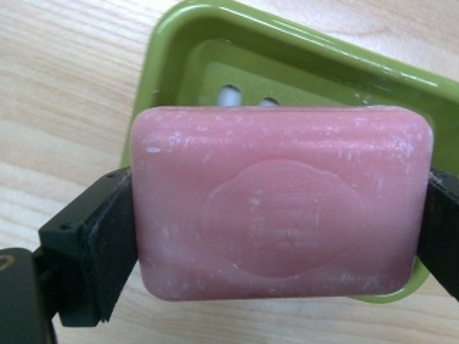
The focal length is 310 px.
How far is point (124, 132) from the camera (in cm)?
14.0
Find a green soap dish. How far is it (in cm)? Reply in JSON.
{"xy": [221, 45], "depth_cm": 12.0}
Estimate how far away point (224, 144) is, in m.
0.063
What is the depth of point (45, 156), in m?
0.142
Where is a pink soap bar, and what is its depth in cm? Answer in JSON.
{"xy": [278, 189], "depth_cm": 6.6}
